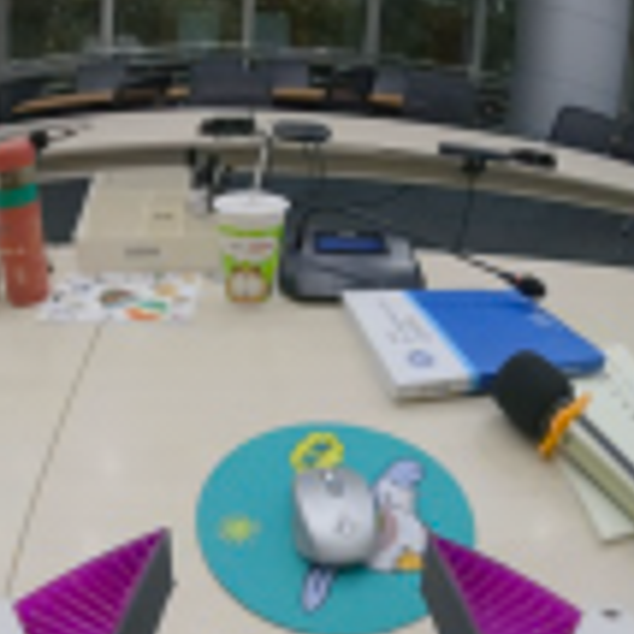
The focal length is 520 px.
pixel (245, 251) depth	62 cm
pixel (192, 524) depth	37 cm
pixel (85, 364) depth	53 cm
pixel (601, 281) depth	90 cm
pixel (234, 494) depth	39 cm
pixel (589, 127) depth	320 cm
pixel (364, 145) distance to camera	176 cm
